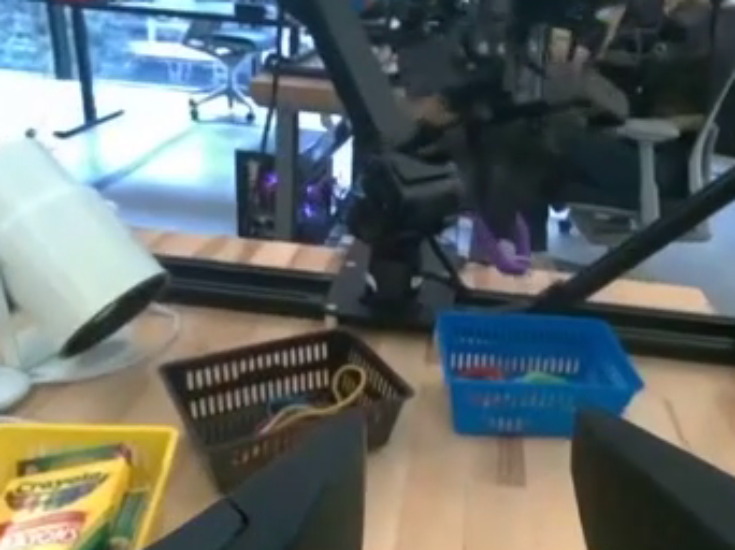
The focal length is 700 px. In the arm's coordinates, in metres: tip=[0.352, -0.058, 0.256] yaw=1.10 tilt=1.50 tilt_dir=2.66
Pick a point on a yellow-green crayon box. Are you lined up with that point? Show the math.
Yellow-green crayon box: pixel (48, 512)
Spot straight below the gripper: below the picture
Error right in the picture ≈ -0.197 m
Error up in the picture ≈ 0.214 m
Picture right, in the arm's axes = (cos(yaw), sin(yaw)) = (cos(1.10), sin(1.10)) = (0.454, 0.891)
Picture up, in the arm's axes = (-sin(yaw), cos(yaw)) = (-0.891, 0.454)
Move = error right * picture right + error up * picture up = -0.197 * (0.454, 0.891) + 0.214 * (-0.891, 0.454) = (-0.280, -0.078) m
Target = tip + move = (0.352, -0.058) + (-0.280, -0.078) = (0.072, -0.136) m
Distance to move = sqrt((-0.280)^2 + (-0.078)^2) = 0.291 m
Lined up (within 0.02 m)? 0.291 >= 0.02, so no
